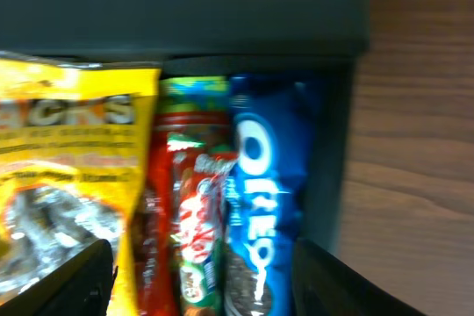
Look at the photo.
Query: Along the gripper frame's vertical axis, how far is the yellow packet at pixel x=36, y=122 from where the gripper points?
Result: 3.0 cm up
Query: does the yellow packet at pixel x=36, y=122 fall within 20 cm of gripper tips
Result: yes
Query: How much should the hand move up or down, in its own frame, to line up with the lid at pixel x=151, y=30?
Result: 7.0 cm up
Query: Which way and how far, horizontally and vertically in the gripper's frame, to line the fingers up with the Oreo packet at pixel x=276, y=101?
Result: 3.9 cm right / 3.7 cm up
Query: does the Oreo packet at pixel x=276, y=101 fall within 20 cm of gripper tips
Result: yes
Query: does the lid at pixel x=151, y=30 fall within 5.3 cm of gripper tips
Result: no
